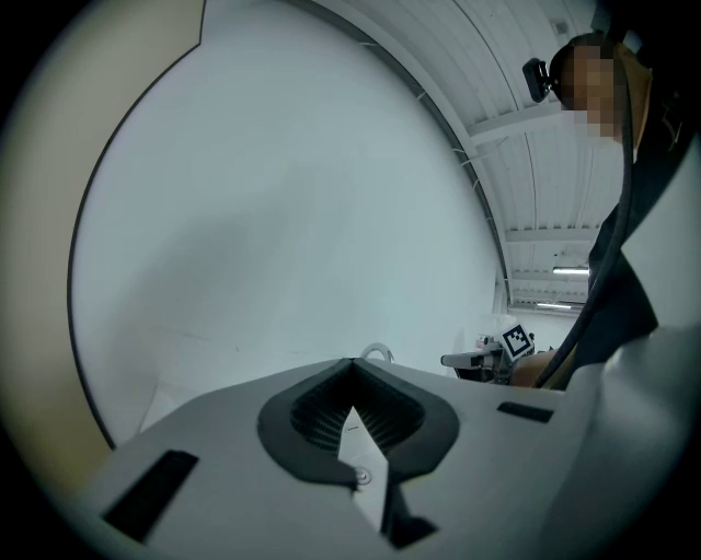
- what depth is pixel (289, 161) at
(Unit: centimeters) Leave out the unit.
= 40.3
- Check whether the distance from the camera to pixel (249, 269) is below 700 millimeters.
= Yes.
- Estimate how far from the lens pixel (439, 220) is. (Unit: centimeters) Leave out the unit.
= 93.7
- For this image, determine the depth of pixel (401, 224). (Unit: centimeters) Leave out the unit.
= 70.3
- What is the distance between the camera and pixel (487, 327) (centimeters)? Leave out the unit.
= 93.6
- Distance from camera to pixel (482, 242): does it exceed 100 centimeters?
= Yes.
